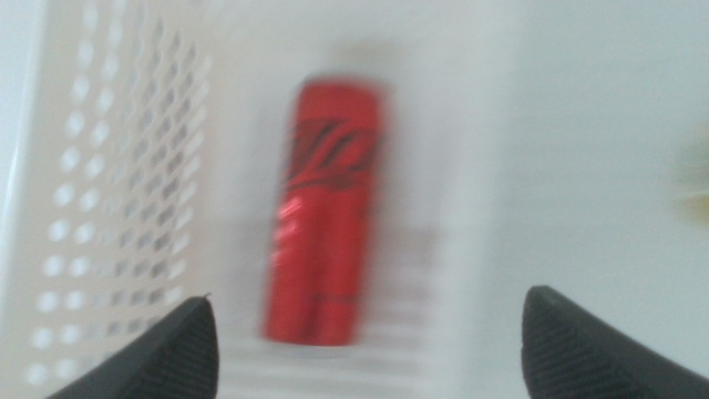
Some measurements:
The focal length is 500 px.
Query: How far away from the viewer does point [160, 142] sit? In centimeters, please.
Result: 27.0
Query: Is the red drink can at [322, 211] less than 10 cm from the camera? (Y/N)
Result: N
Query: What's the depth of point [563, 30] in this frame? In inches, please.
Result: 12.0
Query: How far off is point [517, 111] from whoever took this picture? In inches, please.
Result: 12.0
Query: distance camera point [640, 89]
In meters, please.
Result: 0.296
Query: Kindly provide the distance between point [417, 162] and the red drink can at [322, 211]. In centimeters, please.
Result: 8.1
